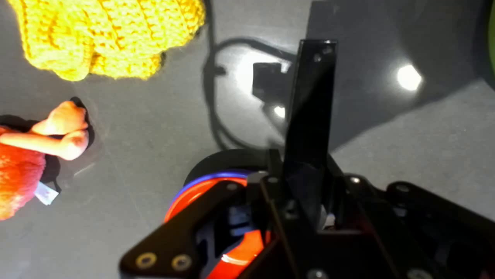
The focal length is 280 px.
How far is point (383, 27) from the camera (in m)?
0.230
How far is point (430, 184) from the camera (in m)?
0.273
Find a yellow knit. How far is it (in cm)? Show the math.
Pixel: (100, 37)
Endpoints: (21, 40), (189, 40)
Size in the image = 189 − 21 = 168 px
Real size ≈ 13.9 cm
Depth = focal length × real size ÷ size in the image = 280 × 13.9 ÷ 168 = 23.2 cm
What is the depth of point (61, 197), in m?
0.341
